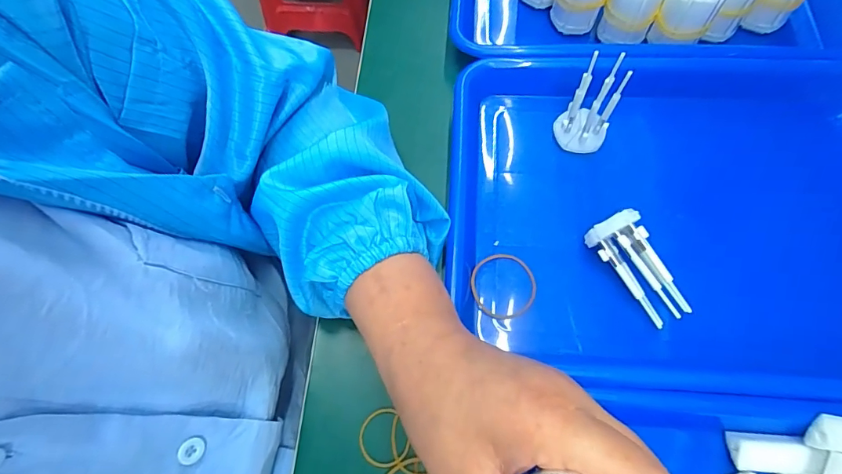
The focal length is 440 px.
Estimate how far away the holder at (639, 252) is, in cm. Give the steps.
Endpoints: (603, 220), (662, 328)
Actual size ≈ 8.1 cm
Size in the image = √((662 − 603)² + (328 − 220)²) = 123 px
Depth = focal length × actual size / size in the image = 440 × 8.1 / 123 = 29.0 cm
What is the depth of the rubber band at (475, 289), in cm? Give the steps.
Endpoints: (469, 287), (537, 287)
Actual size ≈ 4.7 cm
Size in the image = 537 − 469 = 68 px
Depth = focal length × actual size / size in the image = 440 × 4.7 / 68 = 30.4 cm
